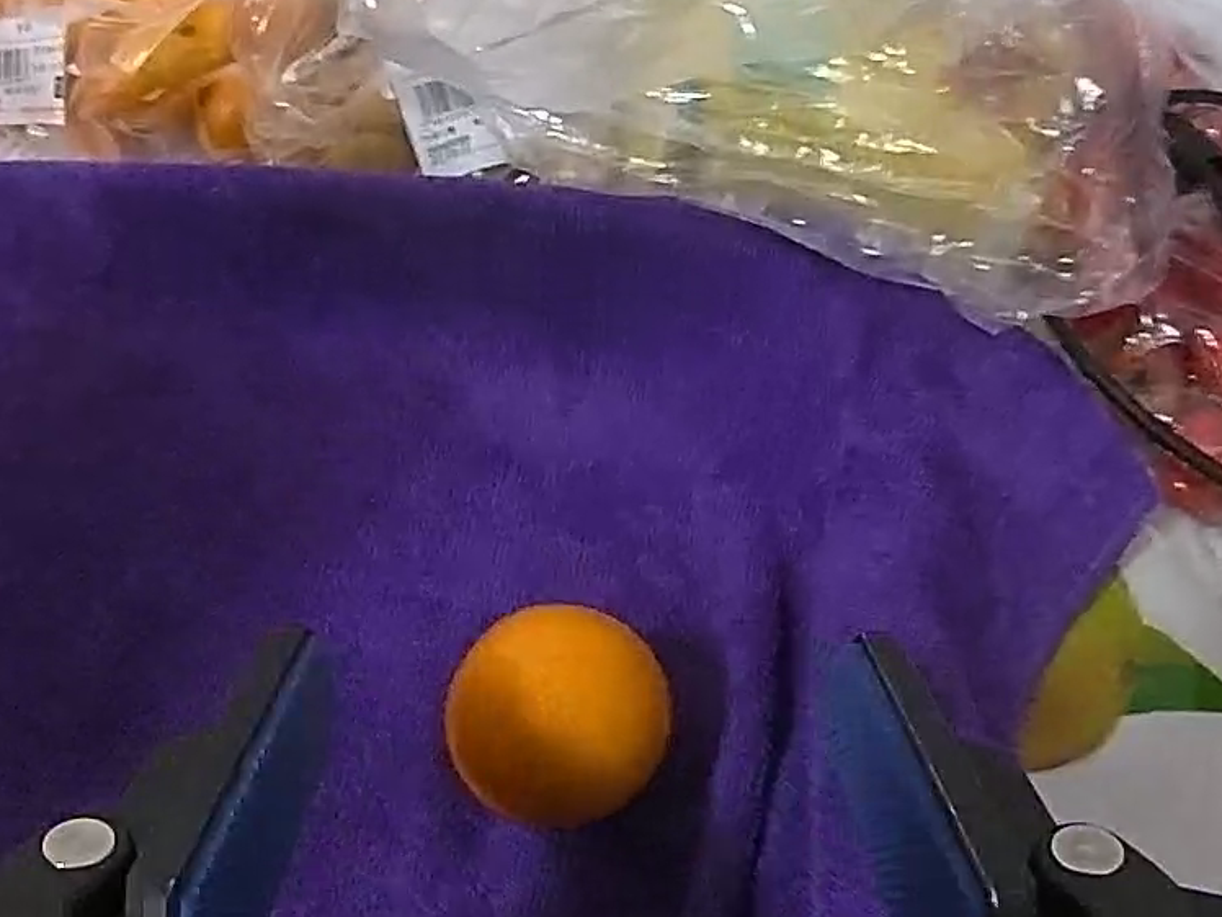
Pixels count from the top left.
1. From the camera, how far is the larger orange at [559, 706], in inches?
5.5
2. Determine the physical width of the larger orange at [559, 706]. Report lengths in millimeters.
34
